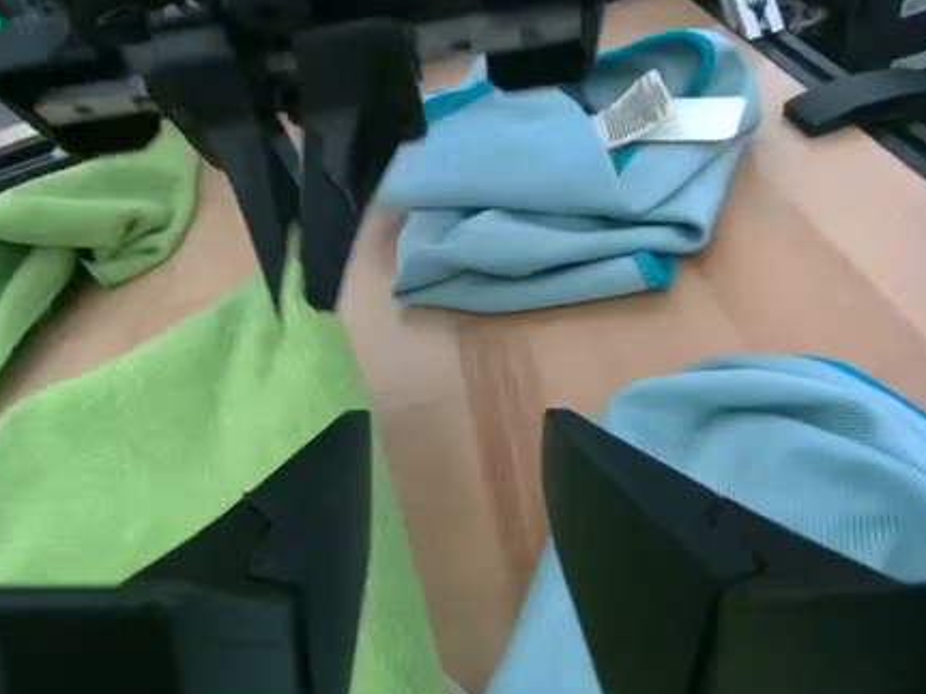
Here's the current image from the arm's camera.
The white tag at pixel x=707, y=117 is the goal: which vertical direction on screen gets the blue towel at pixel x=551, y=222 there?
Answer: up
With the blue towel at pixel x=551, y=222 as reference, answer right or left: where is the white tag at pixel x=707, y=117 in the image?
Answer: right
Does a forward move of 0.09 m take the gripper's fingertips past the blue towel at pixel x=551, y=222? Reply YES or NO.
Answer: NO
